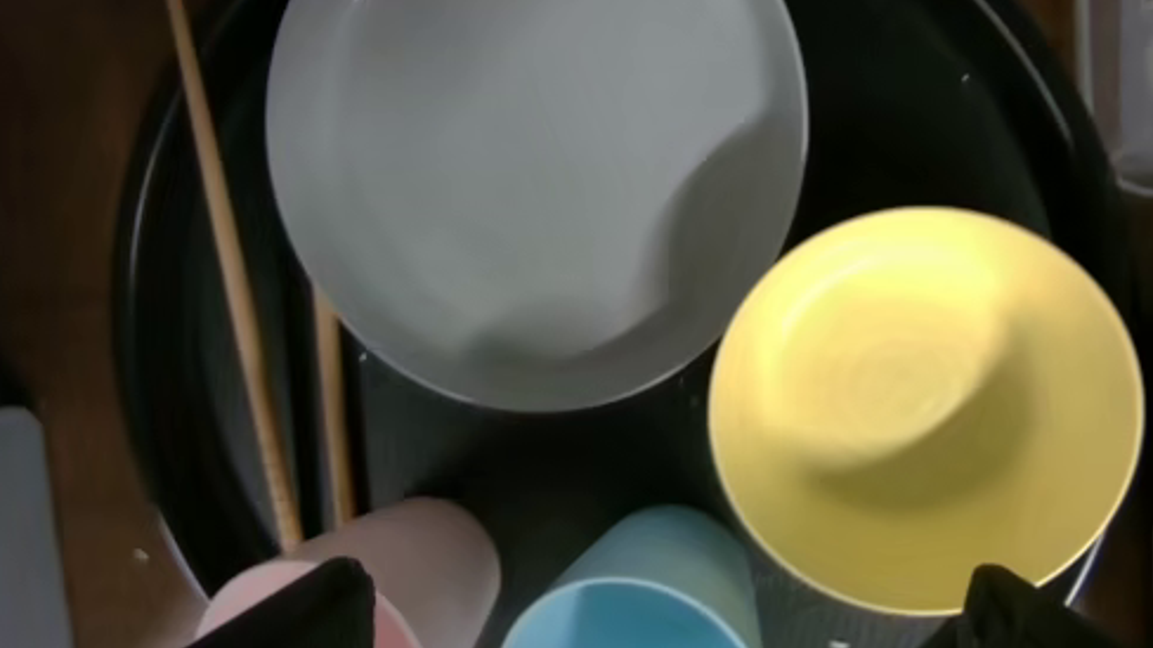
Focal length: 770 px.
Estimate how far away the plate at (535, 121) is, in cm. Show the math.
Real span ~ 18.5 cm
Edge pixels: (270, 153), (804, 153)
Span in the image = 804 - 270 = 534 px
Depth = focal length * real span / span in the image = 770 * 18.5 / 534 = 26.7 cm
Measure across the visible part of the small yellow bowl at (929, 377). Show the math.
Real span ~ 12.0 cm
Edge pixels: (721, 479), (1127, 339)
Span in the image = sqrt((1127 - 721)**2 + (479 - 339)**2) = 429 px
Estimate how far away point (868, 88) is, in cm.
25.3
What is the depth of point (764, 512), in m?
0.241
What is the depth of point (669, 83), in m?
0.262
